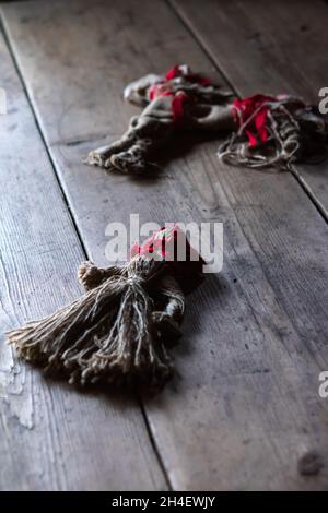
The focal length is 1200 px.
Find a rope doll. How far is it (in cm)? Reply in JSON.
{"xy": [118, 318], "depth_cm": 98.5}
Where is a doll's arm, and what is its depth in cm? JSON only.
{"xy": [95, 274], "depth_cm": 103.2}
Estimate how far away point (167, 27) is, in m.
1.510
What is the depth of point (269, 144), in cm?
125.1
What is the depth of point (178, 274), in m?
1.055
